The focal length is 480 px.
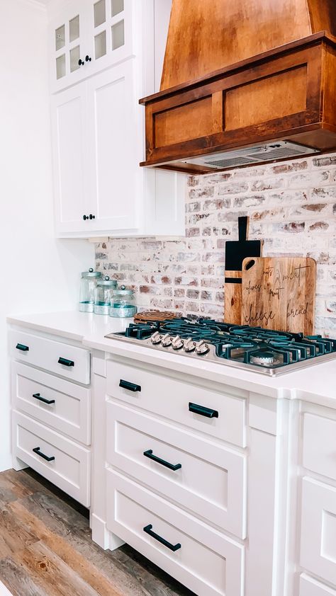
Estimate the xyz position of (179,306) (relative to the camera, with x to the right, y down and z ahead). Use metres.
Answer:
(0.06, 0.04, 2.59)

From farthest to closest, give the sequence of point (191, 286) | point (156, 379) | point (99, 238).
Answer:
1. point (99, 238)
2. point (191, 286)
3. point (156, 379)

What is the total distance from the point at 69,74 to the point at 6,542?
93.6 inches

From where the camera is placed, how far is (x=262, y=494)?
1.41m

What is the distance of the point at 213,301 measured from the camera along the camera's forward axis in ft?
7.83

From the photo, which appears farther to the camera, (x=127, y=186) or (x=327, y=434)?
(x=127, y=186)

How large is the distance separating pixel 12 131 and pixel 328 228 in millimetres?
1878

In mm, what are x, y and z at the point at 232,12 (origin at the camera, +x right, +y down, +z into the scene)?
(234, -1042, 1764)

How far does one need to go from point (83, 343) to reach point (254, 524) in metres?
1.05

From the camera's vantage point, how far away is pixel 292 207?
200 centimetres

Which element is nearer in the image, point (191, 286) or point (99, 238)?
point (191, 286)

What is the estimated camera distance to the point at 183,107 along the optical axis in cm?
197

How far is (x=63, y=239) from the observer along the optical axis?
3039mm

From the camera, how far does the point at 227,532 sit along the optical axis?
1.54m

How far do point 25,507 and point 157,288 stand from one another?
1324 mm

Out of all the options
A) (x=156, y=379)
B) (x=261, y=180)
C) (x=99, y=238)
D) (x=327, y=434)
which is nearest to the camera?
(x=327, y=434)

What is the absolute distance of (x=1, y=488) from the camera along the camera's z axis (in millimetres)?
2666

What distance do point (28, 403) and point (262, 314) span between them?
1419 millimetres

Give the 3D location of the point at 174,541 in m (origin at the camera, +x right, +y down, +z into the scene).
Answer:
(0.02, 0.88, 1.74)

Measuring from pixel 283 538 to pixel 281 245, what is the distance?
1139mm

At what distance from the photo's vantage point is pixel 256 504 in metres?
1.43

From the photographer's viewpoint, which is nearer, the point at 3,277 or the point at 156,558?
the point at 156,558

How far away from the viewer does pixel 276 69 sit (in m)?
1.59
